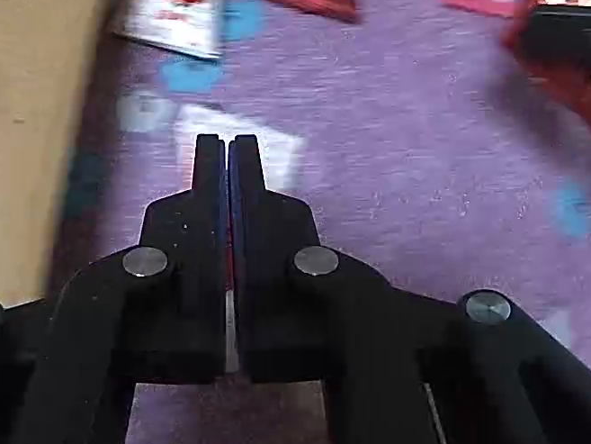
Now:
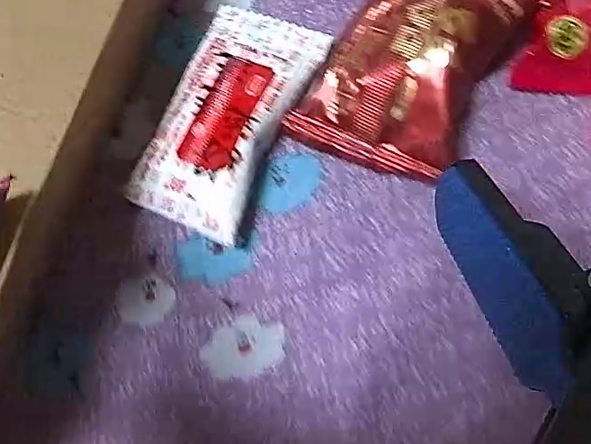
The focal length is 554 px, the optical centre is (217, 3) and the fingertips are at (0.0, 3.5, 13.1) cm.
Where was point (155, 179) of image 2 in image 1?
[139, 13]
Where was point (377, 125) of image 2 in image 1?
out of view
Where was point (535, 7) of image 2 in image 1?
out of view
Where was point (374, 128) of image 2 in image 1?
out of view
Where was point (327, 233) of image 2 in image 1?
[274, 52]
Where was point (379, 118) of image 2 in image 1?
out of view
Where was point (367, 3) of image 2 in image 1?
out of view
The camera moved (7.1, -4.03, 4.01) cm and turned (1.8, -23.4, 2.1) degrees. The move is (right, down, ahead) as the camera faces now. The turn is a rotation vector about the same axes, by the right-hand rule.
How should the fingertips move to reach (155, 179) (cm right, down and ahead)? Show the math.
Match in image 1: (139, 13)
Lens distortion: small
Without the rotation = (139, 13) rotated by (-1.8, 23.4, -2.1) degrees = (370, 30)
Disparity in x = 370 - 155 = 215 px
Pixels from centre = 370 - 217 = 153 px
Depth = (focal length × move right - pixels from centre × move ahead) / disparity = (554 × 7.1 - 153 × 4.01) / 215 = (3933.4 - 613.53) / 215 = 3319.87 / 215 = 15.4 cm
Right of the camera ≈ -1.8 cm
Down from the camera ≈ 5.1 cm
From the fingertips = (right, down, depth) - fingertips = (-1.8, 5.1, 15.4) - (0.0, 3.5, 13.1) = (-1.8, 1.6, 2.3) cm
If I closed now, would that point be between the fingertips? no
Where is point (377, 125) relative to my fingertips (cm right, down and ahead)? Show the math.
Match in image 1: out of view, so can't triangulate
Depth ≈ 14.4 cm
Right of the camera ≈ 4.3 cm
Down from the camera ≈ 3.3 cm
From the fingertips = (right, down, depth) - fingertips = (4.3, 3.3, 14.4) - (0.0, 3.5, 13.1) = (4.3, -0.2, 1.3) cm
If I closed now, would that point be between the fingertips? maybe
